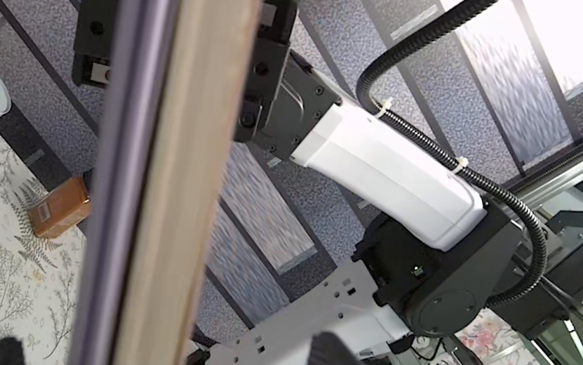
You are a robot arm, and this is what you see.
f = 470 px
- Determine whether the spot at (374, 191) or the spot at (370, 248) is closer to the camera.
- the spot at (374, 191)
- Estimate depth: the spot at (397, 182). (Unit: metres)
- approx. 0.408 m
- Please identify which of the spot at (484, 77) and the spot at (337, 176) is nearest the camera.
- the spot at (337, 176)
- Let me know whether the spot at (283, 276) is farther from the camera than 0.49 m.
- yes
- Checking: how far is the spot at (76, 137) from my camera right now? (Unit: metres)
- approx. 0.691 m
